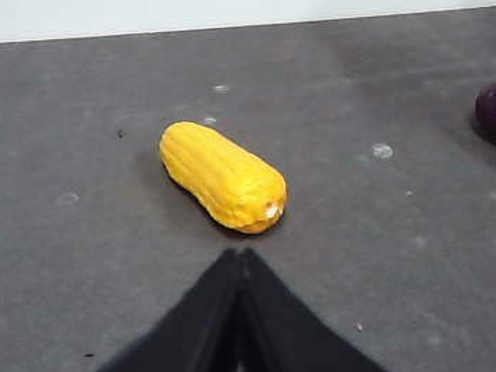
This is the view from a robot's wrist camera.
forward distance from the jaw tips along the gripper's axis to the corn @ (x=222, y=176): 245 mm
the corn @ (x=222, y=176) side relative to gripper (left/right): left
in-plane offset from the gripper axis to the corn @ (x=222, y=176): 11 mm left, then 82 mm down
